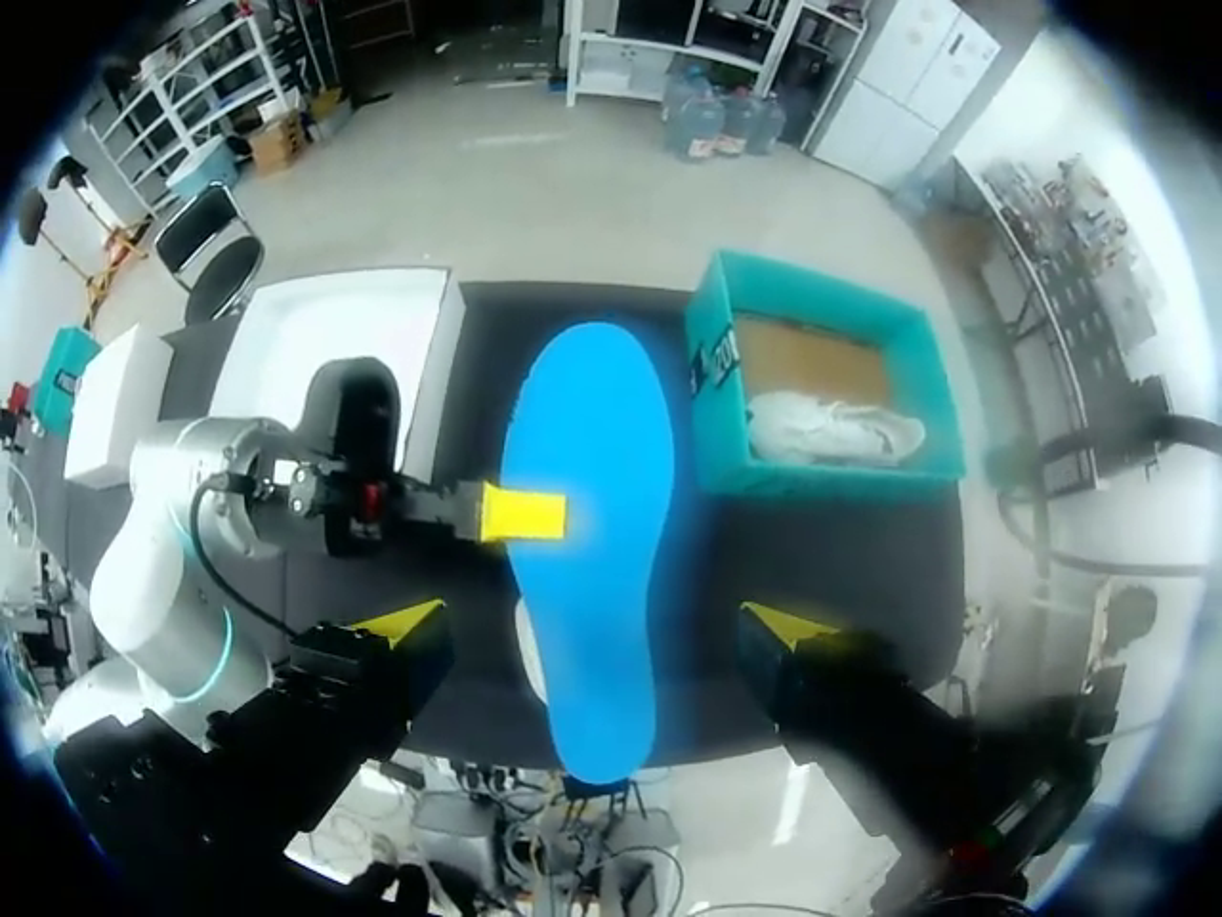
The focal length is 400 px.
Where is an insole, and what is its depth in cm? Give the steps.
Location: (592, 438)
Opposite edges: (508, 553), (655, 553)
Apparent size = 655 − 508 = 147 px
Physical size ≈ 7.4 cm
Depth = focal length × physical size / apparent size = 400 × 7.4 / 147 = 20.1 cm
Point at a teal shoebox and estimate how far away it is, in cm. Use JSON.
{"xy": [884, 333], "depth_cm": 56.0}
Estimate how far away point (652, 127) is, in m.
1.823
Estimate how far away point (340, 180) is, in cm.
156.3
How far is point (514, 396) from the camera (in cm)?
53.6
